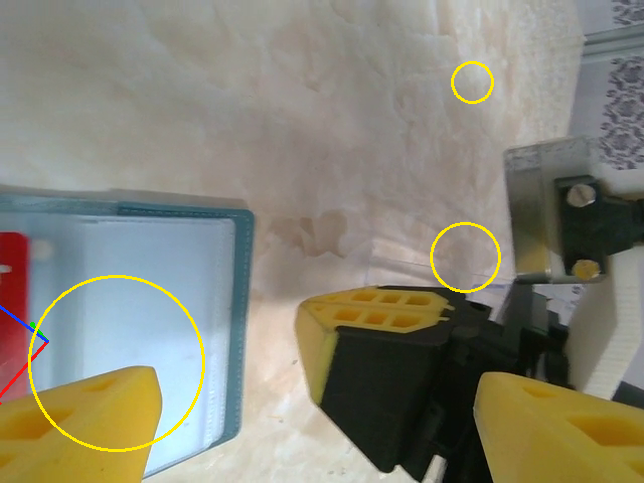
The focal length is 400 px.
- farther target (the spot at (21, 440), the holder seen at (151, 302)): holder seen at (151, 302)
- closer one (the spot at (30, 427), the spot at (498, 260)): spot at (30, 427)
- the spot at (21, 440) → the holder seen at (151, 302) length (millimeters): 82
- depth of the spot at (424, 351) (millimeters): 124
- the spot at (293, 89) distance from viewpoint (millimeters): 188
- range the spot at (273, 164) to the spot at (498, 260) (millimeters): 370
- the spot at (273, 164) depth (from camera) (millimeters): 185
